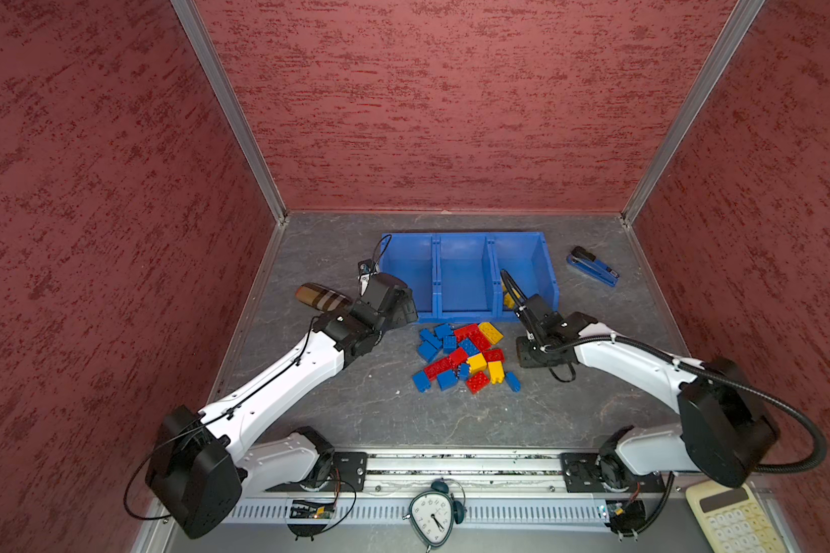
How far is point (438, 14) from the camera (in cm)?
79.0
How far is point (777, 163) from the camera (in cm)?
72.8
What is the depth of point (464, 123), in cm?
99.9
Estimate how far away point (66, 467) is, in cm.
56.0
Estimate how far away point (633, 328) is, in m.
0.980
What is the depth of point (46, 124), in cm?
52.5
